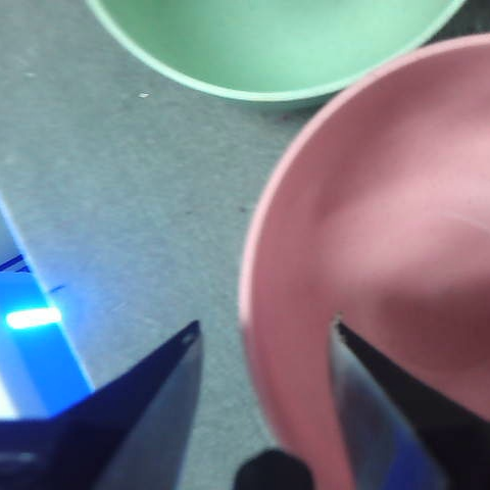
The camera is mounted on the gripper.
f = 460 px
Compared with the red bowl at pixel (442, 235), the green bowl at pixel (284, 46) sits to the left in the photo.
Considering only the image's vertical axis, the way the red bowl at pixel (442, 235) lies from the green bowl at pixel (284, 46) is down.
